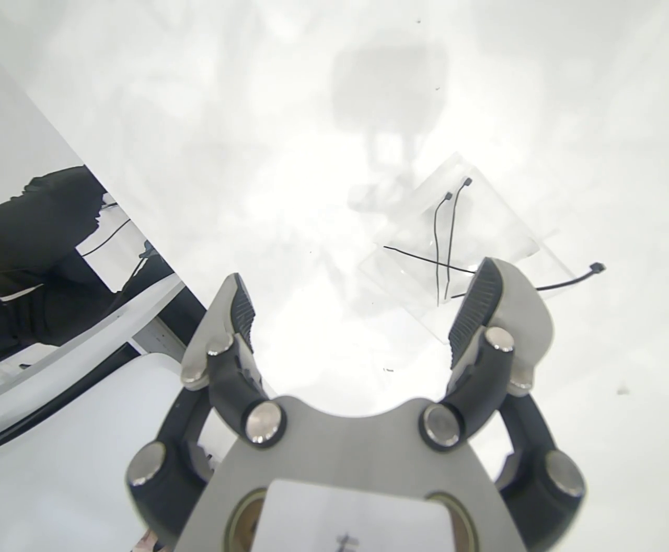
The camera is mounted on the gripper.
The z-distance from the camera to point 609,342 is 18.4 centimeters.
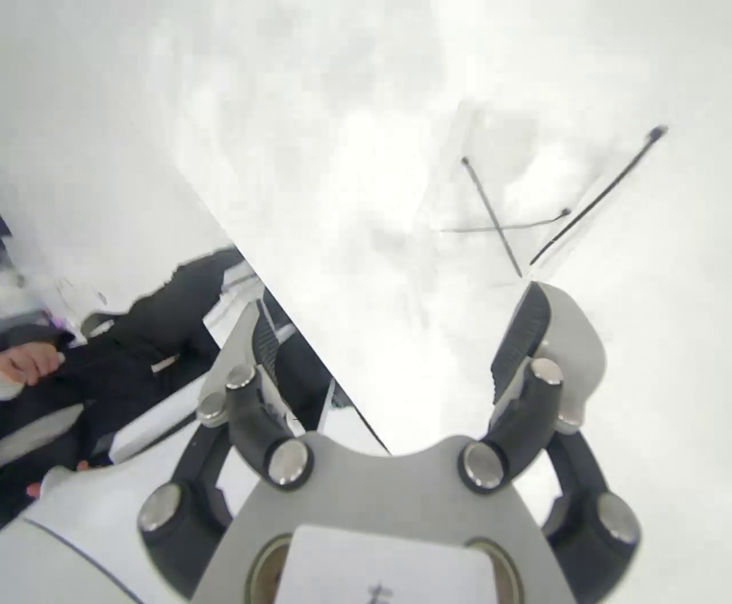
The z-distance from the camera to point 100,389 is 75.3 centimeters.
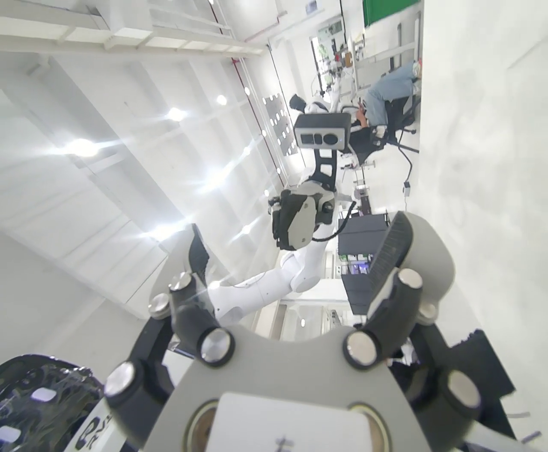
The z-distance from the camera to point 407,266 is 7.4 centimeters.
